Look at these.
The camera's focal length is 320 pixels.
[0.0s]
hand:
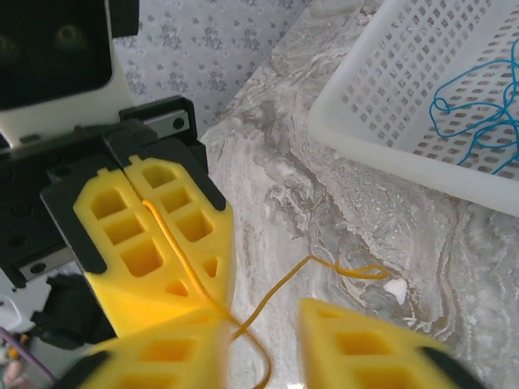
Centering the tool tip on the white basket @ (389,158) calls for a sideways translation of 8.4 cm to the right.
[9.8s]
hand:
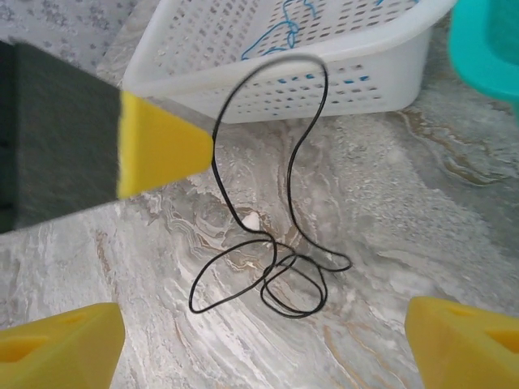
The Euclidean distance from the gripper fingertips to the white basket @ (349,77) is 15.6 cm.
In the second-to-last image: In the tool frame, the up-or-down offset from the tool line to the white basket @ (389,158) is 0.6 cm up.
